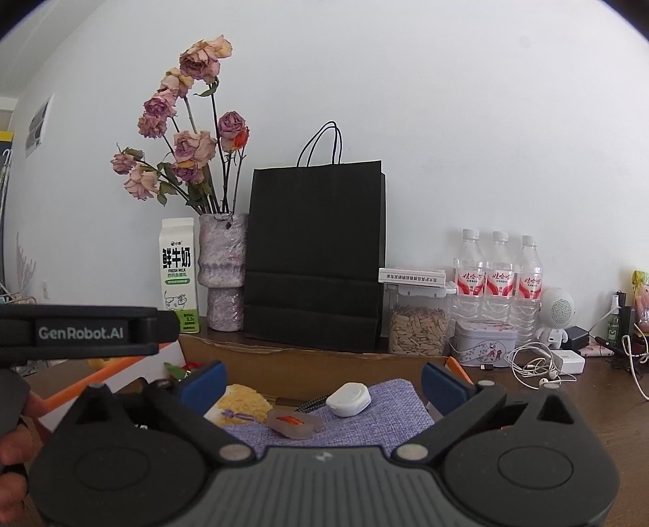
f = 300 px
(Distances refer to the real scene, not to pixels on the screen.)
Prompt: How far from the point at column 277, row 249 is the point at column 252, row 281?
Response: 8 centimetres

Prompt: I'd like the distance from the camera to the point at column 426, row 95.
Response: 51 centimetres

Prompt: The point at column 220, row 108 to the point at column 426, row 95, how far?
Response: 51 centimetres

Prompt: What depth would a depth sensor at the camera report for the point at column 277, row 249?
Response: 54 centimetres

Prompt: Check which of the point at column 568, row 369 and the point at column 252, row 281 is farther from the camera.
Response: The point at column 252, row 281

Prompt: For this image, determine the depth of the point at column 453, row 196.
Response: 54 centimetres

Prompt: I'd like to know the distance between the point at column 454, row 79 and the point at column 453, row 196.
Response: 28 centimetres

